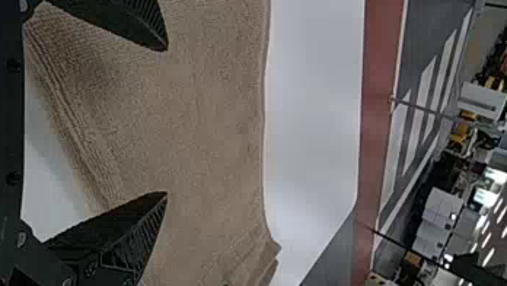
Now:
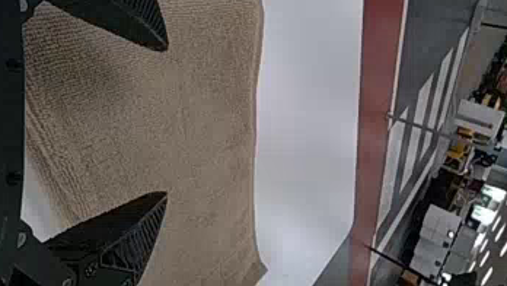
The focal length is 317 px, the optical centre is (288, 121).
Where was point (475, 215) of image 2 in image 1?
[477, 197]
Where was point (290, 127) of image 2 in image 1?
[294, 97]
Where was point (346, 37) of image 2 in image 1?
[349, 4]
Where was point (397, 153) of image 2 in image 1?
[399, 136]
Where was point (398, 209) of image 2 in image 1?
[401, 192]
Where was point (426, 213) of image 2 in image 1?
[428, 196]
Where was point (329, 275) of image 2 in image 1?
[333, 257]
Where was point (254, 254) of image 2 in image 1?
[259, 225]
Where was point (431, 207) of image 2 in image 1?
[434, 190]
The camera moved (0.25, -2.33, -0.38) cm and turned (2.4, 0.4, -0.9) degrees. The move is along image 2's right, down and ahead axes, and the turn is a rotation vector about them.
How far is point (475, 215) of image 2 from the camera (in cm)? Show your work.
Match in image 1: (477, 197)
Lens distortion: small
Without the rotation = (477, 197) rotated by (-2.4, -0.4, 0.9) degrees = (475, 214)
Shift in y = 214 - 215 = -1 px, too small to triangulate
Estimated depth ≈ 833.7 cm
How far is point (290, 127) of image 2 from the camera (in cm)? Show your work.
Match in image 1: (294, 97)
Lens distortion: small
Without the rotation = (294, 97) rotated by (-2.4, -0.4, 0.9) degrees = (292, 110)
Shift in y = 110 - 127 = -17 px
Pixels from centre = 110 - 121 = -11 px
Depth = (focal length × move down - pixels from centre × move ahead) / shift = (317 × (-2.33) - (-11) × (-0.38)) / (-17) = (-738.61 - 4.18) / (-17) = -742.79 / (-17) = 43.7 cm
